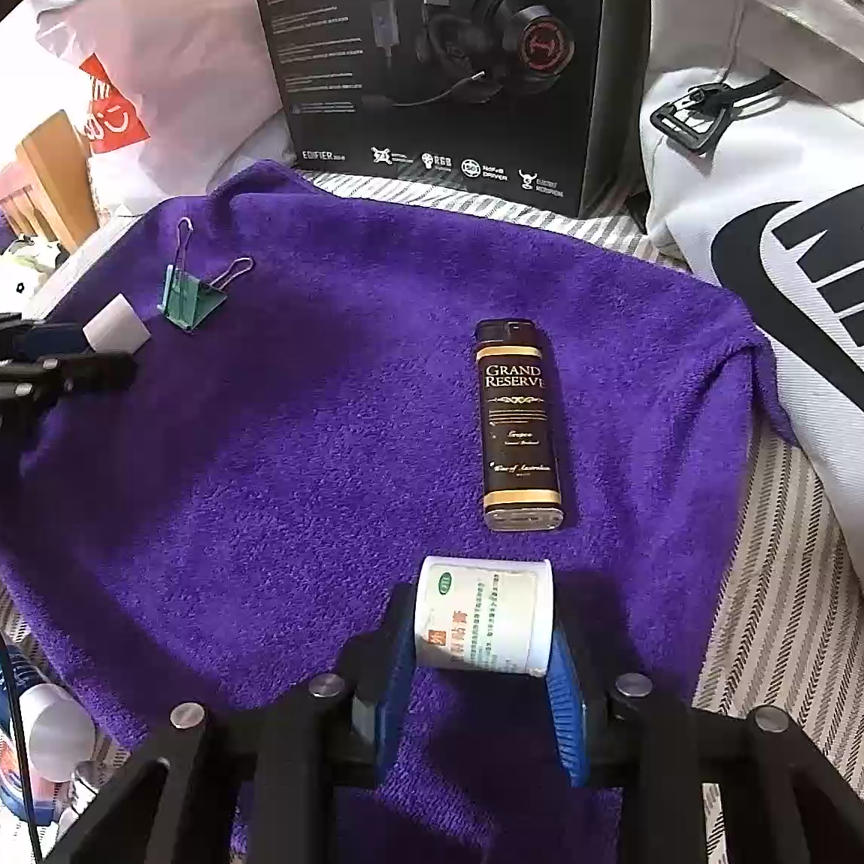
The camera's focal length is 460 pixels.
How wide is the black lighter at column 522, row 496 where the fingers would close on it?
0.8 inches

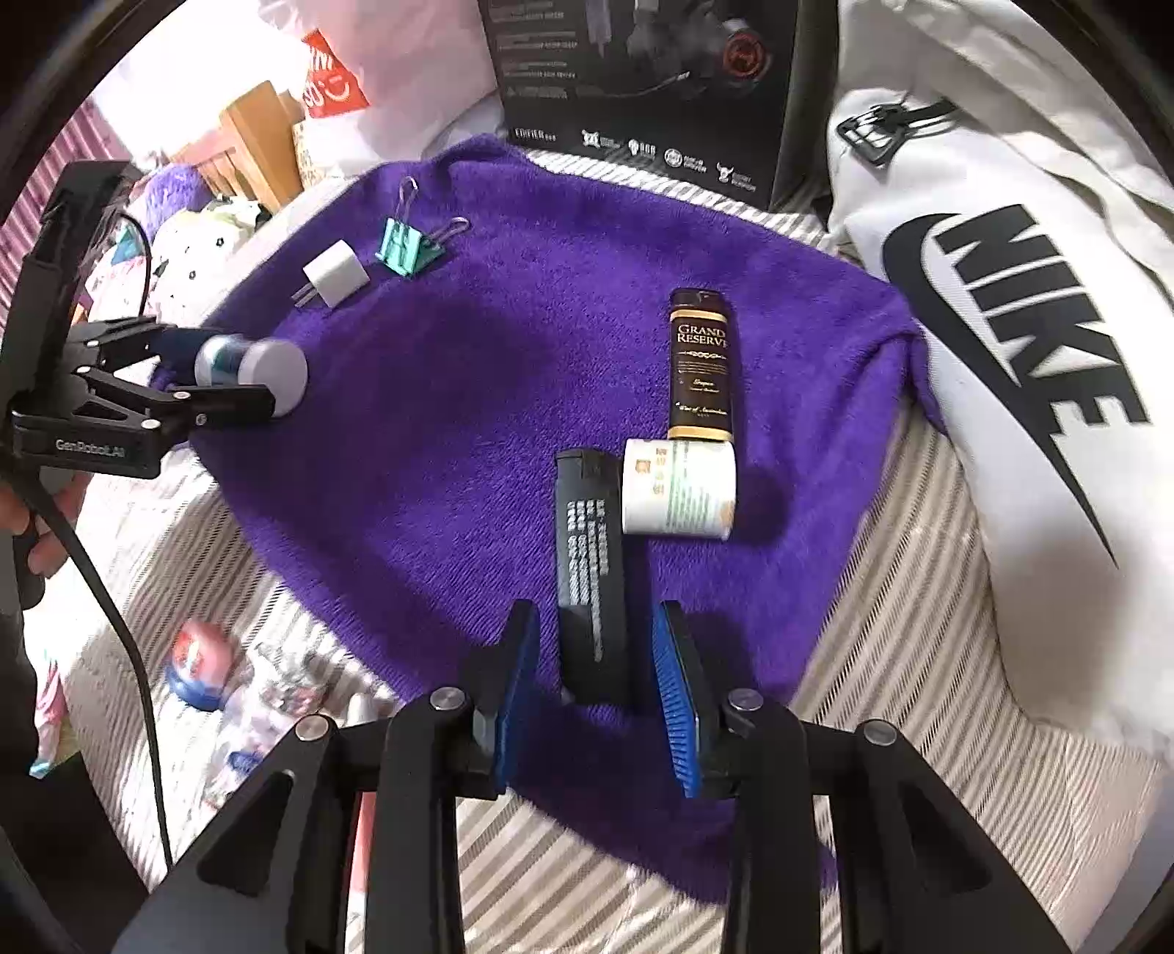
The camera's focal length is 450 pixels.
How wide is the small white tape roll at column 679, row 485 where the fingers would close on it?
1.2 inches

